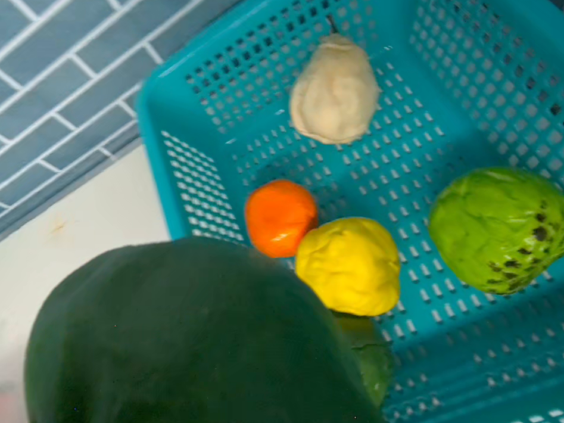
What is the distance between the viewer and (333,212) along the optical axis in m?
0.38

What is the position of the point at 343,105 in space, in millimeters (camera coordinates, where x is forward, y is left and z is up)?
(343, -45, 80)

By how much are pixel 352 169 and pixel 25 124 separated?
34.1cm

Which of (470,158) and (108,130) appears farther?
(108,130)

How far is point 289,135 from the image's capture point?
0.41 m

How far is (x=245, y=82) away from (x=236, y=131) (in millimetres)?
53

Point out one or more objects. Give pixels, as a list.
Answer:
- dark green fruit (205, 386)

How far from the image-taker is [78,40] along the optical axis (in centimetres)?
34.4

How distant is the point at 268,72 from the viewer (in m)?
0.38

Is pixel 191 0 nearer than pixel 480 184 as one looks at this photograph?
No

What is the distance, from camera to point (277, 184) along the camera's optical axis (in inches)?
13.67

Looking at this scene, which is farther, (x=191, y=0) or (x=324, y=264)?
(x=191, y=0)

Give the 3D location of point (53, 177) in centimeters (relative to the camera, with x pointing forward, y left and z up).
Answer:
(47.3, 29.7, 4.1)

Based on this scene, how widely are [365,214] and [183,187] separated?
6.12 inches

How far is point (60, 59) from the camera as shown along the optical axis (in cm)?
34.8

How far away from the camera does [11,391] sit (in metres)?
0.40

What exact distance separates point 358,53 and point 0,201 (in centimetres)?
45.3

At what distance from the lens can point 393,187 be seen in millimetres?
373
